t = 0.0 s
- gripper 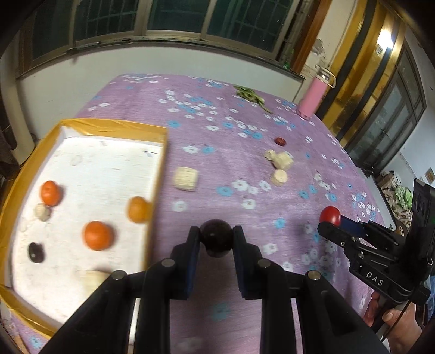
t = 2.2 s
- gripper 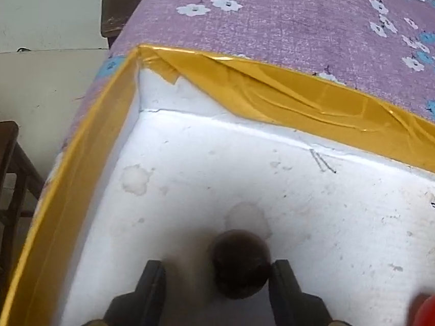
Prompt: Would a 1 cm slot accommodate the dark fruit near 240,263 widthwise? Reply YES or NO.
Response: NO

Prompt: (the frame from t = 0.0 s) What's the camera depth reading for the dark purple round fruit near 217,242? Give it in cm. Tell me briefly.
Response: About 10.4 cm from the camera.

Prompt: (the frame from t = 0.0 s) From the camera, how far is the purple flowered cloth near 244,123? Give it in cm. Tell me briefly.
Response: Somewhere near 39.8 cm.

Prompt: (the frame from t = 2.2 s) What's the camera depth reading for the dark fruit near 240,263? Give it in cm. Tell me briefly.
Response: About 11.6 cm.

